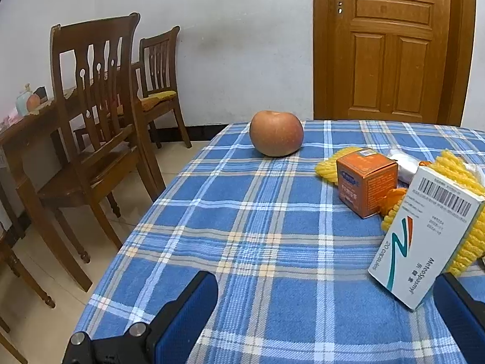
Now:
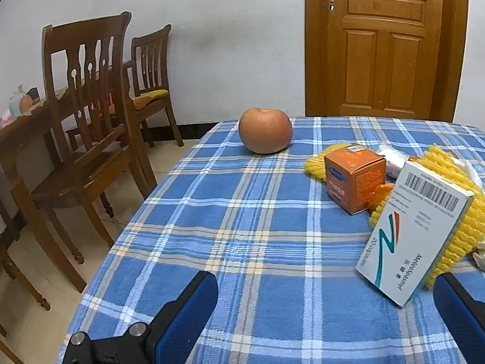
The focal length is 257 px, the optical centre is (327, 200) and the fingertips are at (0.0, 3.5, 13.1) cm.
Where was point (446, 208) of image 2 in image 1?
[459, 213]
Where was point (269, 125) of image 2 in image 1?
[280, 128]
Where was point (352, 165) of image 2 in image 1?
[364, 169]
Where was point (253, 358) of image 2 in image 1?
[265, 361]
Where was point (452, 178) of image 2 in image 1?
[463, 183]
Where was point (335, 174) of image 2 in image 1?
[347, 178]
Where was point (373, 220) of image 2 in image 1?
[386, 224]
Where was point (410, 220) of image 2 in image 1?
[423, 225]
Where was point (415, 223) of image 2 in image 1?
[428, 228]
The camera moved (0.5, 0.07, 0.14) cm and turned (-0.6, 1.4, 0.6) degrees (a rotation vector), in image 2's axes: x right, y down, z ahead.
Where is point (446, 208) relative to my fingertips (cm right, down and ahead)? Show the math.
In image 1: (459, 213)
Lens distortion: too large to triangulate
Estimated depth ≈ 14.1 cm
Right of the camera ≈ 7.0 cm
Down from the camera ≈ 0.5 cm
From the fingertips = (right, down, depth) - fingertips = (7.0, 0.5, 14.1) - (0.0, 3.5, 13.1) = (7.0, -3.0, 1.0) cm
Is that point where the fingertips would close? no
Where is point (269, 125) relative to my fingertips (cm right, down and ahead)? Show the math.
In image 1: (280, 128)
Lens distortion: small
With the camera's turn undone = (280, 128) rotated by (0.6, -1.4, -0.6) degrees = (273, 125)
Shift in x = 273 - 269 = 4 px, too small to triangulate
Estimated depth ≈ 32.2 cm
Right of the camera ≈ -7.7 cm
Down from the camera ≈ -9.8 cm
From the fingertips = (right, down, depth) - fingertips = (-7.7, -9.8, 32.2) - (0.0, 3.5, 13.1) = (-7.7, -13.3, 19.1) cm
Is that point where the fingertips would close? no
